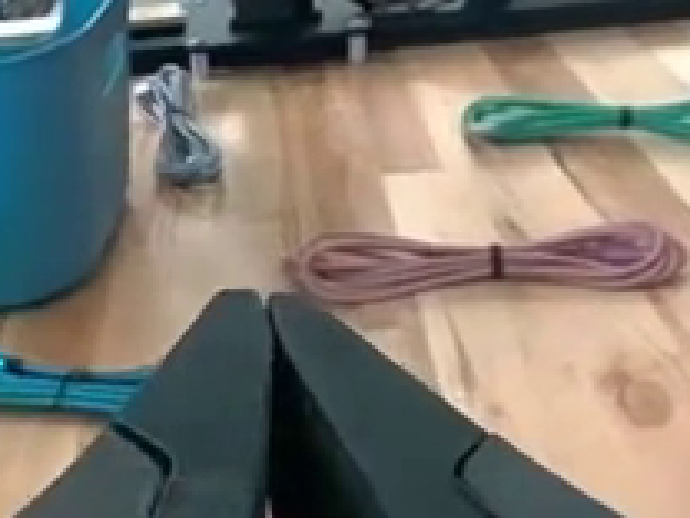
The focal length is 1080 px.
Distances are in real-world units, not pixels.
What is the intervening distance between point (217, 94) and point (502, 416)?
378 mm

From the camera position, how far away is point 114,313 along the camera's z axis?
1.517 feet

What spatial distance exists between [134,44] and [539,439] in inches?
19.28

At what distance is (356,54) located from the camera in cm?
74.0

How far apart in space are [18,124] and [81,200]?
5.8 centimetres

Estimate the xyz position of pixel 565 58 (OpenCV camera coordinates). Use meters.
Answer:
(0.139, -0.132, 0.720)

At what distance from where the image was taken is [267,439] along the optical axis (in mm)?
83

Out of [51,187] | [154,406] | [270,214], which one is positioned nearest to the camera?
[154,406]

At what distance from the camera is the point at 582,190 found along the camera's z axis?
0.543 meters

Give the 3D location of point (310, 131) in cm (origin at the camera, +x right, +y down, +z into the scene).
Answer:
(-2.3, -7.6, 63.8)

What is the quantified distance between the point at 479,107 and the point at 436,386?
10.25 inches

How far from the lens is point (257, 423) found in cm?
7.8

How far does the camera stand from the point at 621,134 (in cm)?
60.3

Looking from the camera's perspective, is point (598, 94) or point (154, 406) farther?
point (598, 94)

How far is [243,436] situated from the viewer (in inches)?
2.97

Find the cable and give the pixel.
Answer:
[180, 124]

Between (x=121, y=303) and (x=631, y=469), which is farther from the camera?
(x=121, y=303)

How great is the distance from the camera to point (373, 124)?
642mm
